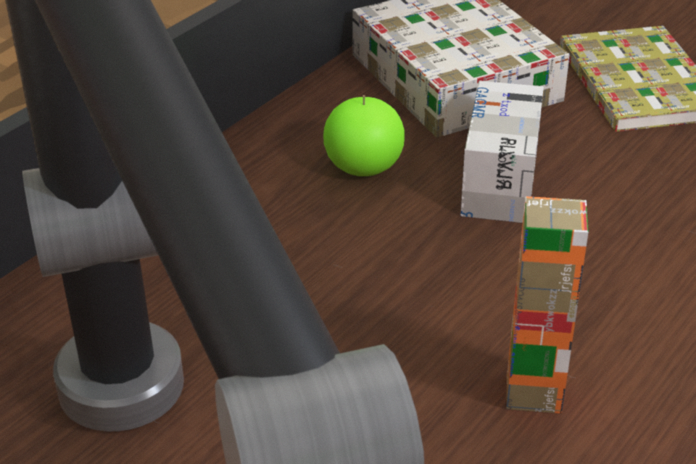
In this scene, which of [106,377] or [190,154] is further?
[106,377]

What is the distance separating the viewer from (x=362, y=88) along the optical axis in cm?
137.5

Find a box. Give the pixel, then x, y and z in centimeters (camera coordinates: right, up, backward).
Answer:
[501, 151], at (14.5, 7.7, -112.7)

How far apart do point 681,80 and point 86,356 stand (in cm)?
76.7

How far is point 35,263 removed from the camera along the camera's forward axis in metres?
1.127

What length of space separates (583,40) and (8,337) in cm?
76.7

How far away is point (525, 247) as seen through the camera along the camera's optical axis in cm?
86.8

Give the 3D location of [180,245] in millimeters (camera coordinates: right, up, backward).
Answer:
(-85, -7, -609)

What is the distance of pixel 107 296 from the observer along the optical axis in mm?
895

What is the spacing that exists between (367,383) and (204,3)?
9.663ft

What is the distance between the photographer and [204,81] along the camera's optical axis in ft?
4.089

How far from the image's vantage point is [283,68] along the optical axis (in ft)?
4.444

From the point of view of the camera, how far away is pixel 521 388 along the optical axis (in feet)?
3.135

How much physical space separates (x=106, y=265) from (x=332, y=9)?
607 millimetres

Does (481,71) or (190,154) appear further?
(481,71)

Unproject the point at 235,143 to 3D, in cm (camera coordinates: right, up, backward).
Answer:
(-12.1, 9.6, -128.7)

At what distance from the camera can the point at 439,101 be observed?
1263 millimetres

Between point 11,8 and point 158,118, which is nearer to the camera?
point 158,118
